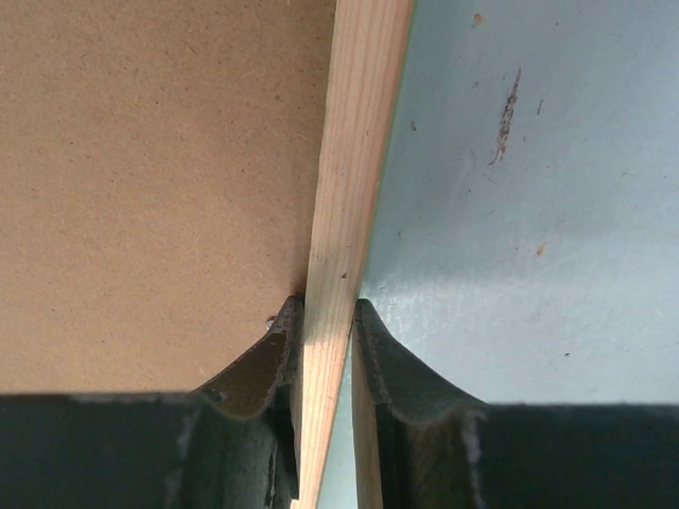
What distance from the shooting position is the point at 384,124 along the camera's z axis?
113 millimetres

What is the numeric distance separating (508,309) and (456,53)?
3.17 inches

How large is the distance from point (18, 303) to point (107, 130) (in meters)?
0.112

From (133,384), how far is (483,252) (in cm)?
17.1

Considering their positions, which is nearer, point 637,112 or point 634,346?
point 637,112

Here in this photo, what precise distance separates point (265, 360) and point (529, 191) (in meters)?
0.083

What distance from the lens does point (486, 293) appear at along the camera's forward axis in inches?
5.74

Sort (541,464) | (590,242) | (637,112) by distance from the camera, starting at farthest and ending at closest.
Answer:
(590,242)
(637,112)
(541,464)

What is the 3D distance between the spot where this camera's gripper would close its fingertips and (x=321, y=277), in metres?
0.013

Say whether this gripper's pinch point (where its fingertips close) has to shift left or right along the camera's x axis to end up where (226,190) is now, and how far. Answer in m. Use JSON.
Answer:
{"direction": "left", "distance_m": 0.032}

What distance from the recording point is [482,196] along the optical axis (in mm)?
128

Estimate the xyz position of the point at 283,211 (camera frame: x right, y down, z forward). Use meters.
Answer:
(-0.017, -0.013, 0.139)

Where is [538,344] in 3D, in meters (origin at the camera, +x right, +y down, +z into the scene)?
(0.066, 0.030, 0.153)

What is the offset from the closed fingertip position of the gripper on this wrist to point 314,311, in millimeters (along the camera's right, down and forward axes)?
(-5, 2, 2)

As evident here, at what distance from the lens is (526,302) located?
0.145 m

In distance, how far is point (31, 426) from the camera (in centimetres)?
3.2

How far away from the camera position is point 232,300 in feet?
0.549

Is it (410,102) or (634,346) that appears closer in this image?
(410,102)

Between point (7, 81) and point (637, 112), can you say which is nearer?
point (637, 112)

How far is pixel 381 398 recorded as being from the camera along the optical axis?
0.240 feet

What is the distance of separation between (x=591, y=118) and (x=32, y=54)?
6.06 inches

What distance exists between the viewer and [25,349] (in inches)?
8.54

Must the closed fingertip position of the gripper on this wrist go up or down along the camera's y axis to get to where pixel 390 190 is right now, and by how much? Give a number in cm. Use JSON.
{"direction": "up", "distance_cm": 3.5}

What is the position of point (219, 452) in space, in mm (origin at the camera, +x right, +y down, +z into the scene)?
(-11, 18, 41)

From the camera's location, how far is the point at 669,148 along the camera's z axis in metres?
0.111

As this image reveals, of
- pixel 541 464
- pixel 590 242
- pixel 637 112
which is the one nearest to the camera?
pixel 541 464

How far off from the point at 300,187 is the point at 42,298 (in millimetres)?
138
